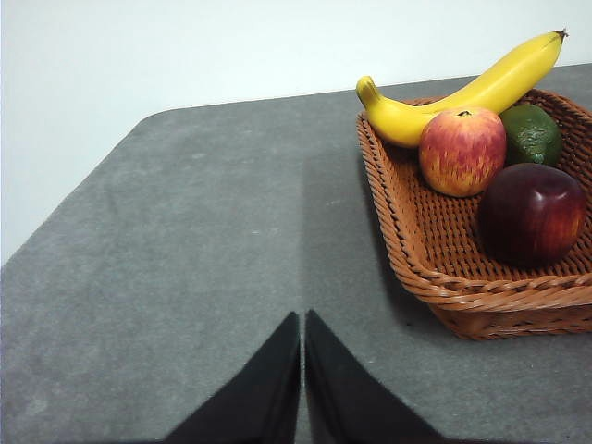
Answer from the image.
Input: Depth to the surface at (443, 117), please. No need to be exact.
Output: 35 cm.
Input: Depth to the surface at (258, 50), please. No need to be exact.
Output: 67 cm.
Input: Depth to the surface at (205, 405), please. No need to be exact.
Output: 8 cm.
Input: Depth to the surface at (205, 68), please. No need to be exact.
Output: 68 cm.
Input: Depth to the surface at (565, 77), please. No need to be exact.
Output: 63 cm.
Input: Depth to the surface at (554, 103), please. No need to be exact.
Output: 39 cm.
